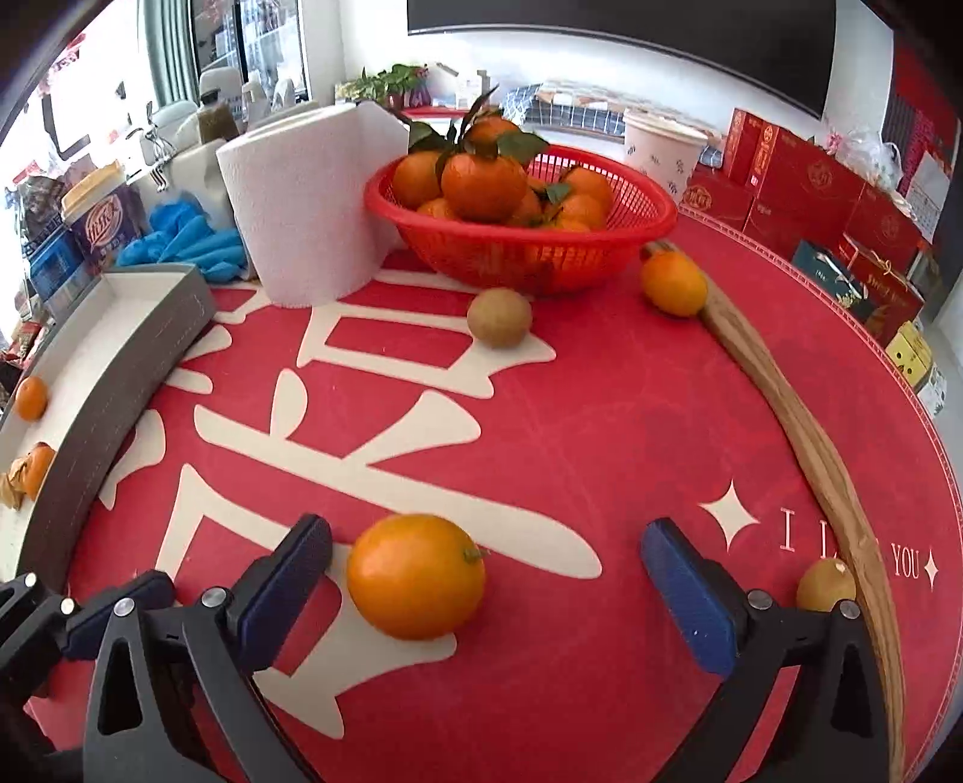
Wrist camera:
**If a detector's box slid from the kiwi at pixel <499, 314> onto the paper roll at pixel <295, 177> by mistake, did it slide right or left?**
Left

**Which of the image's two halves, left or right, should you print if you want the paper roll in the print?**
Left

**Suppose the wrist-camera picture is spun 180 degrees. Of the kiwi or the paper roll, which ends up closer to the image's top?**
The kiwi

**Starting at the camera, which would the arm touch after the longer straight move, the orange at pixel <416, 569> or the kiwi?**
The kiwi

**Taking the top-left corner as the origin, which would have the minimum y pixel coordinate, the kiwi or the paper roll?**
The paper roll

